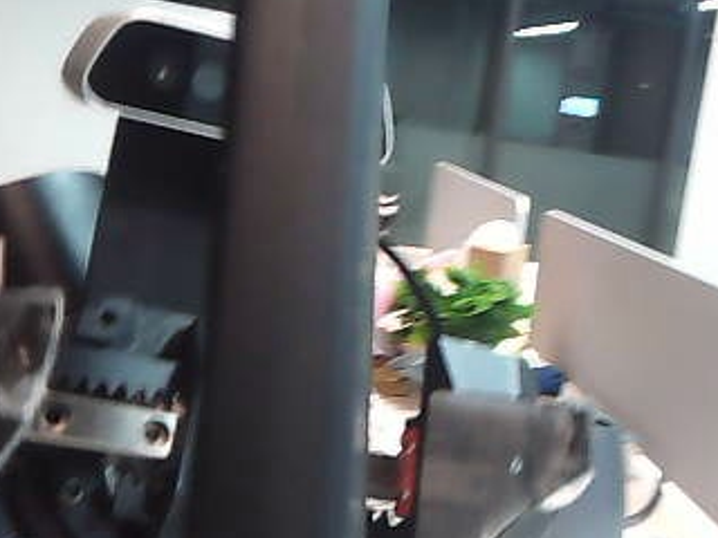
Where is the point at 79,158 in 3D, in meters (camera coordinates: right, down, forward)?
(-1.045, -0.418, 3.848)

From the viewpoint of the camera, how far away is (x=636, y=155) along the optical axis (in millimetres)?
5601

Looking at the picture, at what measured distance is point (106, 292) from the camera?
234 mm

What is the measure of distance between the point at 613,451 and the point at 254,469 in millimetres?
1270

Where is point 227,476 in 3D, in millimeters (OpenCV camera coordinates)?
(-8, 13, 64)

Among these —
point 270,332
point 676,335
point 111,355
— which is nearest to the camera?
point 270,332

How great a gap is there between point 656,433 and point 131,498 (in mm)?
1497

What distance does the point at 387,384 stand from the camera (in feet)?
5.566

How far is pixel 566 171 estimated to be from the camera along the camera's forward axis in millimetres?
5586

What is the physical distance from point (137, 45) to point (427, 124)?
5304 mm

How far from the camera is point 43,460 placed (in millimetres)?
215

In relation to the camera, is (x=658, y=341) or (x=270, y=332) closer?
(x=270, y=332)

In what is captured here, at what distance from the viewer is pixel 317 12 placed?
2.68 inches

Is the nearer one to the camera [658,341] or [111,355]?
[111,355]

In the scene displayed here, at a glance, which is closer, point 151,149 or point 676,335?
point 151,149

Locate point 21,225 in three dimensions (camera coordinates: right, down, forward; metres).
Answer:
(-0.089, -0.012, 0.272)

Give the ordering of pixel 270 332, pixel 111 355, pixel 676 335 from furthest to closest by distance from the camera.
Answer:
pixel 676 335 → pixel 111 355 → pixel 270 332

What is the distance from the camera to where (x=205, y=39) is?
0.747 feet

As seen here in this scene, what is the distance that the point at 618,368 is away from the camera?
1.793 m

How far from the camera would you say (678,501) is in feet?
5.074

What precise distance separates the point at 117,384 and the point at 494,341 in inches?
57.82

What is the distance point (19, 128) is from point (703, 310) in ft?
9.667
